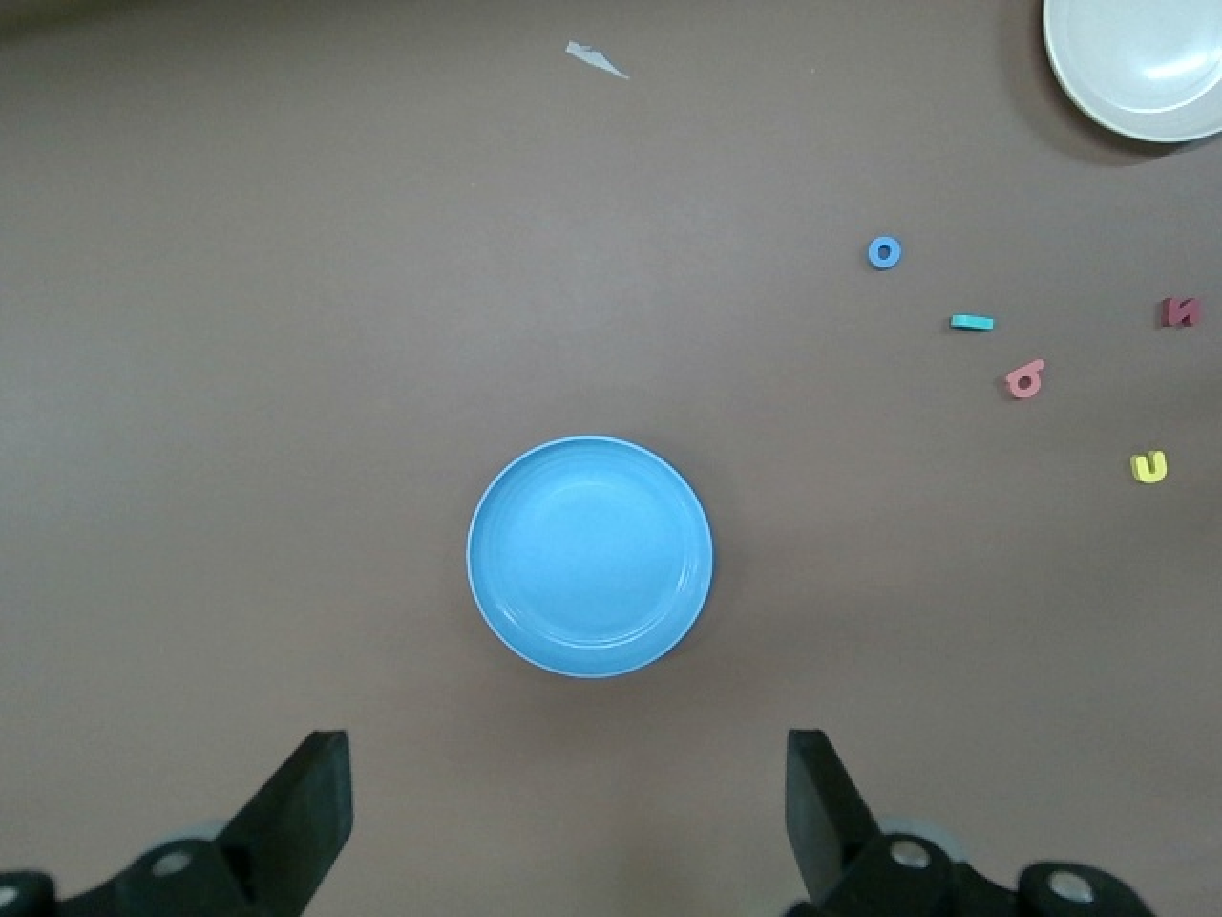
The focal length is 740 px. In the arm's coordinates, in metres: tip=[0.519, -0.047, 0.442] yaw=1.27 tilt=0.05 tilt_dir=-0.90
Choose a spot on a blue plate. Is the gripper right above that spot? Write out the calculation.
Blue plate: pixel (589, 554)
Where the gripper would land: (620, 471)
Gap right in the image ≈ -0.028 m
Gap up in the image ≈ -0.068 m
Image right, in the arm's axes = (cos(yaw), sin(yaw)) = (cos(1.27), sin(1.27)) = (0.296, 0.955)
Image up, in the arm's axes = (-sin(yaw), cos(yaw)) = (-0.955, 0.296)
Move = gap right * image right + gap up * image up = -0.028 * (0.296, 0.955) + (-0.068) * (-0.955, 0.296) = (0.057, -0.047) m
New position = tip + move = (0.519, -0.047) + (0.057, -0.047) = (0.576, -0.094) m
Length of the move = sqrt(0.057^2 + (-0.047)^2) = 0.074 m
Lined up (within 0.02 m)? 0.074 >= 0.02, so no
